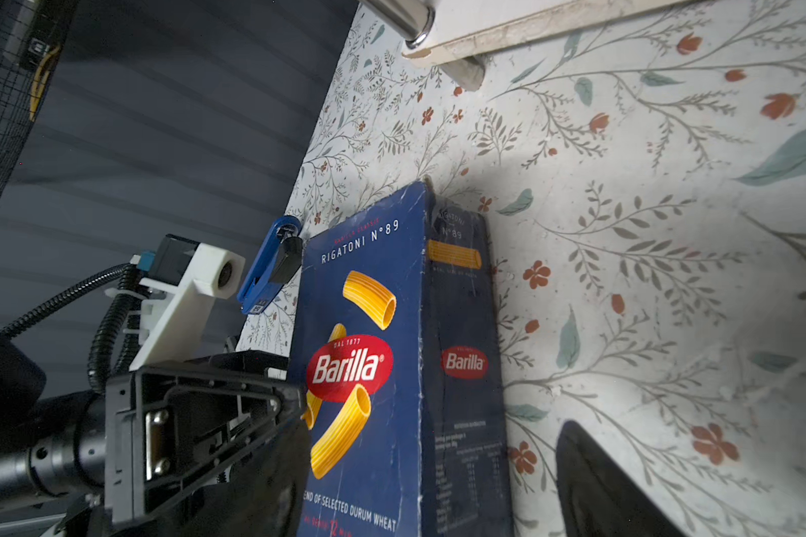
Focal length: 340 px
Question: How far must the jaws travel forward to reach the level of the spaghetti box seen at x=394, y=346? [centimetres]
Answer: 7.5 centimetres

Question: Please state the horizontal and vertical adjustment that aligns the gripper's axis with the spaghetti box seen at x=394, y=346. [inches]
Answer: left 0.7 inches; down 1.5 inches

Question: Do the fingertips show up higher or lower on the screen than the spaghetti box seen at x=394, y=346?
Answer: lower

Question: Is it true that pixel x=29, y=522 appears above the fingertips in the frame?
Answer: no

